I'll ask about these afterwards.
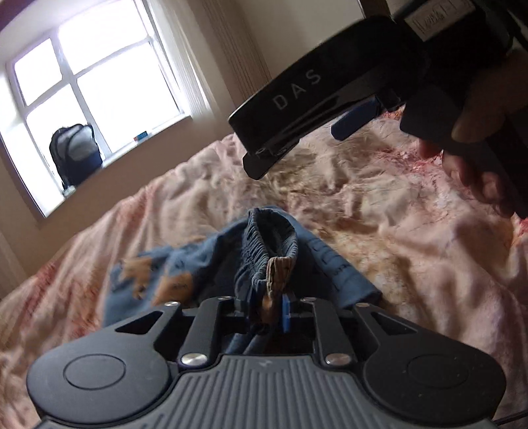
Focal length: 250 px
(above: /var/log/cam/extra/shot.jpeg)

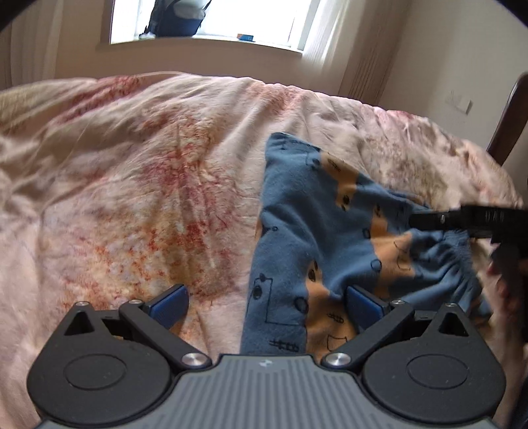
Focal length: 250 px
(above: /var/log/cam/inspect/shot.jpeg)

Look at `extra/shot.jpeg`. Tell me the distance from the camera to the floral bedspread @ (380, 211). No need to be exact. About 9 inches.
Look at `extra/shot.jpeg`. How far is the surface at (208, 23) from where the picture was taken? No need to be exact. About 46 inches.
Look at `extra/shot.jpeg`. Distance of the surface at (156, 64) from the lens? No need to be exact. About 71 inches.
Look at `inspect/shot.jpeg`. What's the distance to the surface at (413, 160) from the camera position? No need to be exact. About 13 inches.
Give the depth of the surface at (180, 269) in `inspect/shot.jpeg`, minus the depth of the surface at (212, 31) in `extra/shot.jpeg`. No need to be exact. -42 inches.
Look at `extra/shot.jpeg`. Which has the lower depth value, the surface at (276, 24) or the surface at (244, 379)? The surface at (244, 379).
